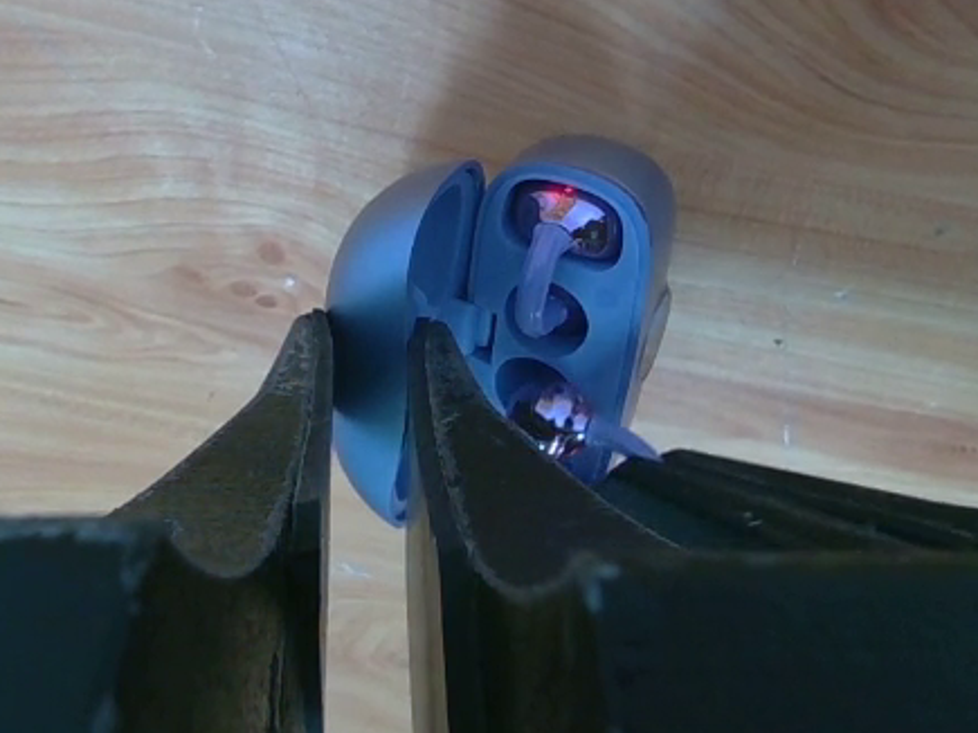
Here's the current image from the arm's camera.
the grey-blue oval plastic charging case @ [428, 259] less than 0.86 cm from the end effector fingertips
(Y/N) N.
